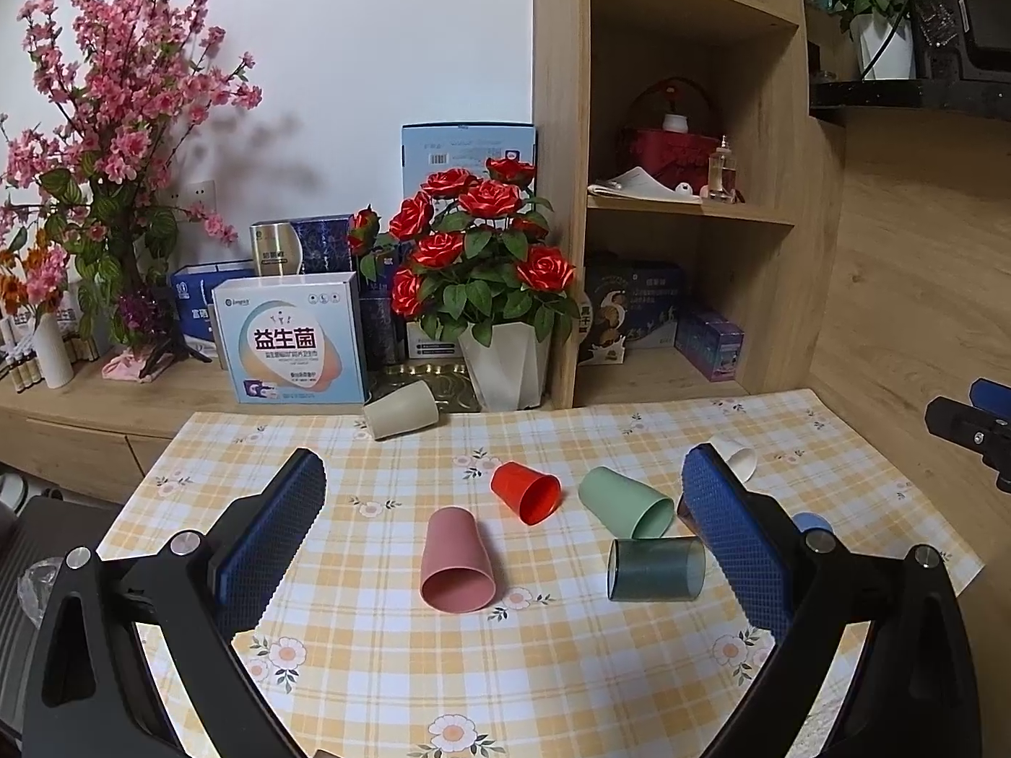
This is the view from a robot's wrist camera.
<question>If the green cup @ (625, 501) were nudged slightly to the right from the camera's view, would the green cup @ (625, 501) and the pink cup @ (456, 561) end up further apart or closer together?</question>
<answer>Further apart</answer>
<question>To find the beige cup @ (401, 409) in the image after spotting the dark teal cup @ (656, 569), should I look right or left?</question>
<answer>Left</answer>
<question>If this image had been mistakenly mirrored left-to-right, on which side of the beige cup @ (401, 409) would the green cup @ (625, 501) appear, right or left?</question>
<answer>Left</answer>
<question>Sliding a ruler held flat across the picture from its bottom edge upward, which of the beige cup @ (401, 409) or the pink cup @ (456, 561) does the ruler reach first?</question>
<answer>The pink cup</answer>
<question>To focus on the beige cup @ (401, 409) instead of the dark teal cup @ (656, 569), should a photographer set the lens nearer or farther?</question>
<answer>Farther</answer>
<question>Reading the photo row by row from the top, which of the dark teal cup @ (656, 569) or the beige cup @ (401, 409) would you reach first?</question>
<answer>The beige cup</answer>
